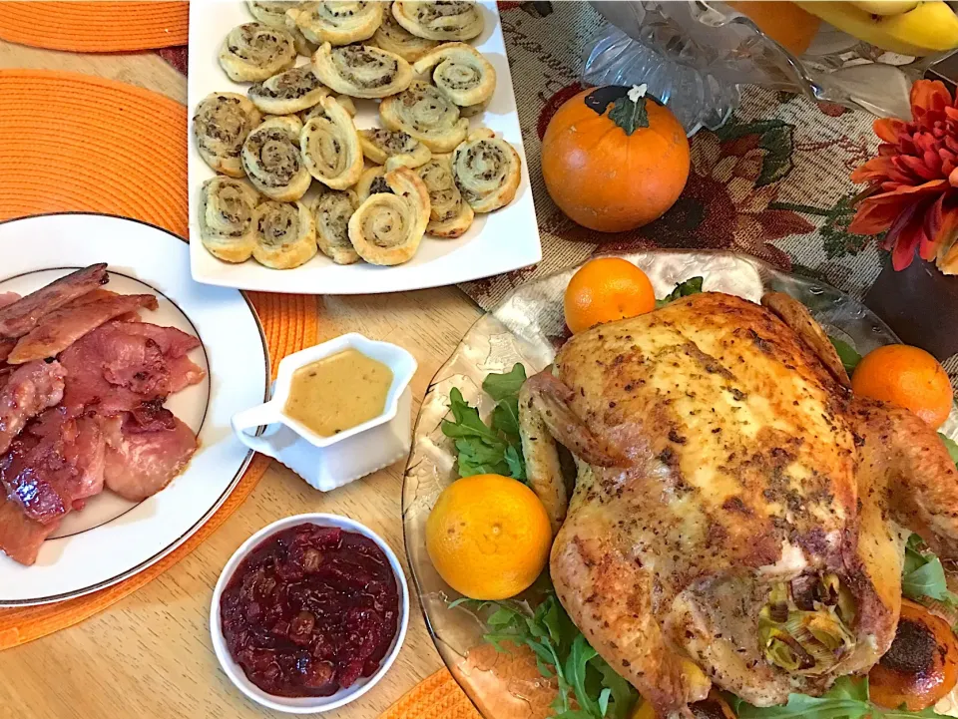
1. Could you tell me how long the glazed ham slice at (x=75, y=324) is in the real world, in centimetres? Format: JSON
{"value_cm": 8.8}
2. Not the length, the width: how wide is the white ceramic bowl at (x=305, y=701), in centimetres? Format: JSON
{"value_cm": 10.0}
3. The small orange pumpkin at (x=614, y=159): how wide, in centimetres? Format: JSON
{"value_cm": 8.7}
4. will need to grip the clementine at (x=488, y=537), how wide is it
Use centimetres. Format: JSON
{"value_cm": 6.2}
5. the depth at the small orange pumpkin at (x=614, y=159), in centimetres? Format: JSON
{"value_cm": 69.4}
